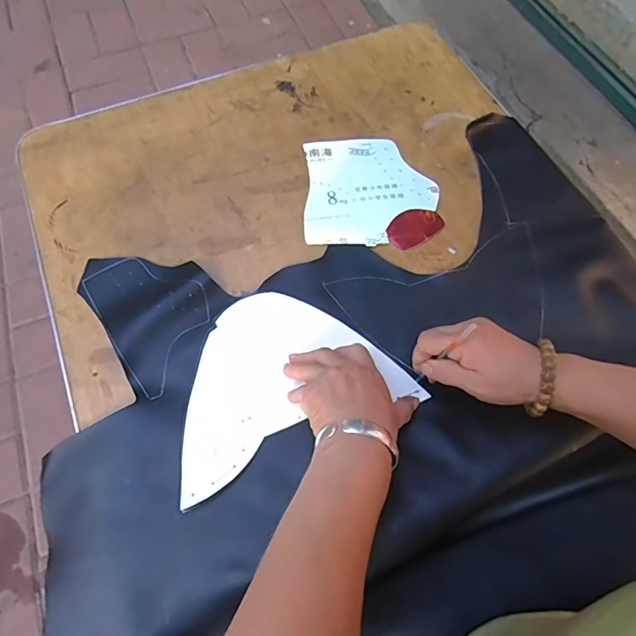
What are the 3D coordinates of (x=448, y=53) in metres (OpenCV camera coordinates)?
(0.187, -0.380, 0.649)

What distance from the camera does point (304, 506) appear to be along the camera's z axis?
0.27 m

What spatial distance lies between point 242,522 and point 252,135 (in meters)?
0.46

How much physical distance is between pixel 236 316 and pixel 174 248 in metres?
0.12

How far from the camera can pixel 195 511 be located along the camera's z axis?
391mm

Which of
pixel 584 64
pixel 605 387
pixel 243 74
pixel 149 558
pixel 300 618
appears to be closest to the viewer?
pixel 300 618

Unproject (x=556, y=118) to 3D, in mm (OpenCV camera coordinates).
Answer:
(594, -496, 1125)

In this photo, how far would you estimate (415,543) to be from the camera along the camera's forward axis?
1.202ft

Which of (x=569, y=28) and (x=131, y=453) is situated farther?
(x=569, y=28)

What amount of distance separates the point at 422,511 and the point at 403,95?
0.52m

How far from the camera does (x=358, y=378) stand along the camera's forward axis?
1.212 feet

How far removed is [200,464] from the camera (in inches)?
15.86

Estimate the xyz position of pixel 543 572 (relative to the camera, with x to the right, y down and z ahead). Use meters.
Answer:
(0.178, 0.200, 0.356)

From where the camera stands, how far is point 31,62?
1513 millimetres

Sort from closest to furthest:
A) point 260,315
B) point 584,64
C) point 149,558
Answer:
point 149,558 → point 260,315 → point 584,64

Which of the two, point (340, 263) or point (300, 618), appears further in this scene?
point (340, 263)

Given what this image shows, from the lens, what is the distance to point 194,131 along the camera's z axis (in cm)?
58.3

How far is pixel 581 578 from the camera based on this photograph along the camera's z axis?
351mm

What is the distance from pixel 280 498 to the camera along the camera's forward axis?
1.291ft

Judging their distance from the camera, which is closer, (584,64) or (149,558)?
(149,558)

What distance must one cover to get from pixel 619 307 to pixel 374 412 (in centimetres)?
29.5

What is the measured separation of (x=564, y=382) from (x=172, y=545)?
346 mm

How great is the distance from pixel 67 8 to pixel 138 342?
1.79m
